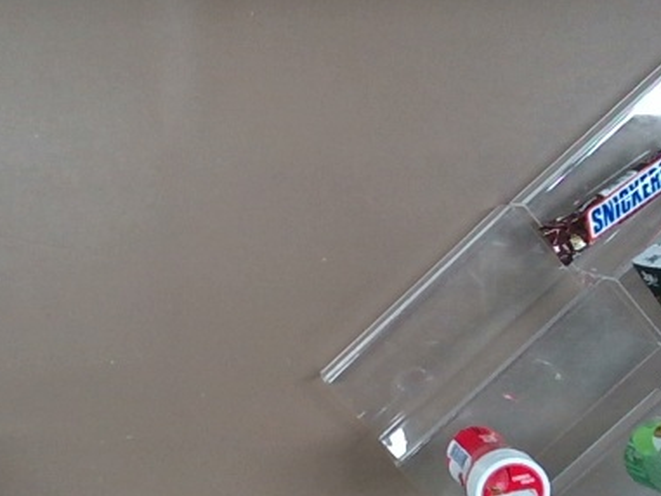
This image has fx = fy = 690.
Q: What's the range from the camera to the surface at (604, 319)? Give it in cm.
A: Roughly 63 centimetres.
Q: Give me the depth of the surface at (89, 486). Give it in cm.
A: Roughly 60 centimetres.
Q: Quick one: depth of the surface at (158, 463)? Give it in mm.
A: Roughly 605 millimetres.
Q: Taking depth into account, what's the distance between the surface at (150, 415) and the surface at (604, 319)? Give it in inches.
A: Roughly 16 inches.
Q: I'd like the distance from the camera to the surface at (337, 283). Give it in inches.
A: Roughly 24 inches.
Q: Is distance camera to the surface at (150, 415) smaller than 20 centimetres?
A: Nope.
